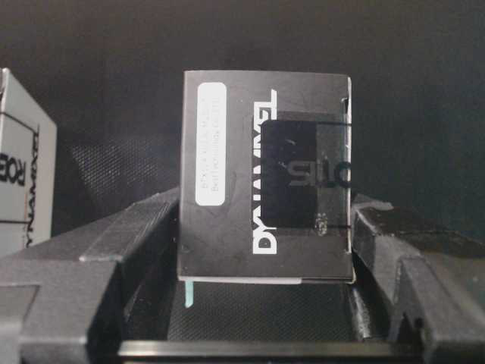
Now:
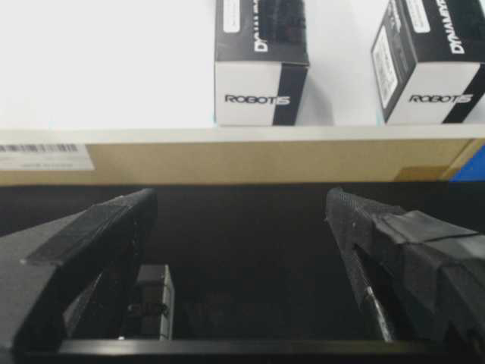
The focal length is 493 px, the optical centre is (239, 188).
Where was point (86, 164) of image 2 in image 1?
out of view
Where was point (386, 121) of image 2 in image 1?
out of view
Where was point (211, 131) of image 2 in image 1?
out of view
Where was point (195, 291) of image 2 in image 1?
[98, 128]
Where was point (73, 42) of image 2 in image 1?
out of view
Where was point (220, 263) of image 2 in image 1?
[145, 78]
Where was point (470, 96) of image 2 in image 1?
out of view
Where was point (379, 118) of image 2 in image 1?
out of view
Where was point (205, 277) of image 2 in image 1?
[117, 102]
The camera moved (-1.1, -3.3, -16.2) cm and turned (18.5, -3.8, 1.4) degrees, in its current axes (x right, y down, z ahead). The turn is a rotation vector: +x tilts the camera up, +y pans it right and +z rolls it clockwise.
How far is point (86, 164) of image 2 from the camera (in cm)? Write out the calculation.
In image 1: out of view, so can't triangulate
Depth ≈ 36.7 cm
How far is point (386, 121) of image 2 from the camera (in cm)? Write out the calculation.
In image 1: out of view, so can't triangulate
Depth ≈ 29.7 cm
